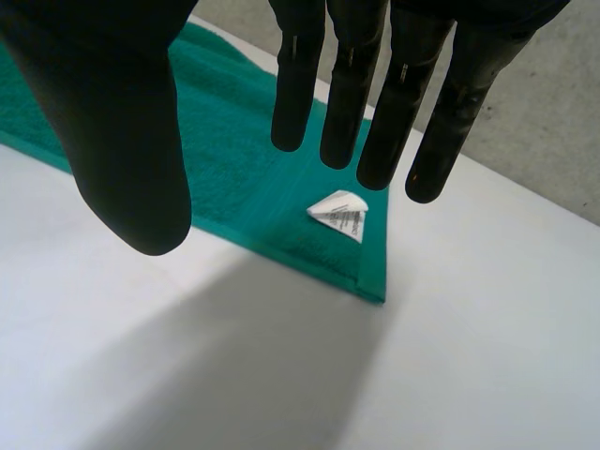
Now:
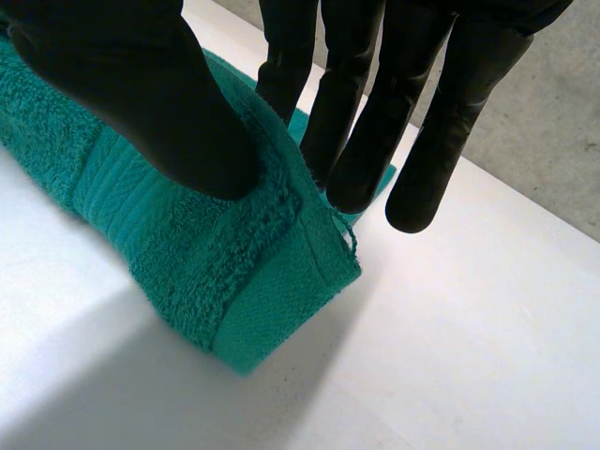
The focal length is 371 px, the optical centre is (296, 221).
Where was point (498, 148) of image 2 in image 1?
[538, 163]
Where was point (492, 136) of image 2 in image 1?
[531, 151]
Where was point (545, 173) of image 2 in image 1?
[594, 188]
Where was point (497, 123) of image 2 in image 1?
[535, 137]
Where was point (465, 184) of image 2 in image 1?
[505, 203]
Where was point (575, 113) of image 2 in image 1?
out of view
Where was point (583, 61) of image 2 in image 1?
out of view
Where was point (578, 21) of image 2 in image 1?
out of view
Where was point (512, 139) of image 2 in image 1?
[554, 153]
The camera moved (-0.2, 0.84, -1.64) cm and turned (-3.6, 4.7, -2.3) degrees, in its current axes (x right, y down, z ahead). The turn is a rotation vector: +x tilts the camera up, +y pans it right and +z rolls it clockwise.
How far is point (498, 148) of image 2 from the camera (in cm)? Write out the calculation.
Same point in image 1: (538, 163)
Lens distortion: small
Corrected for the turn = (538, 163) rotated by (3.6, -4.7, 2.3) degrees = (501, 151)
Shift in x = 501 - 498 = 3 px, too small to triangulate
Depth ≈ 58.5 cm
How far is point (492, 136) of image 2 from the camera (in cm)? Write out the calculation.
Same point in image 1: (531, 151)
Lens distortion: small
Corrected for the turn = (531, 151) rotated by (3.6, -4.7, 2.3) degrees = (496, 139)
Shift in x = 496 - 492 = 4 px, too small to triangulate
Depth ≈ 58.2 cm
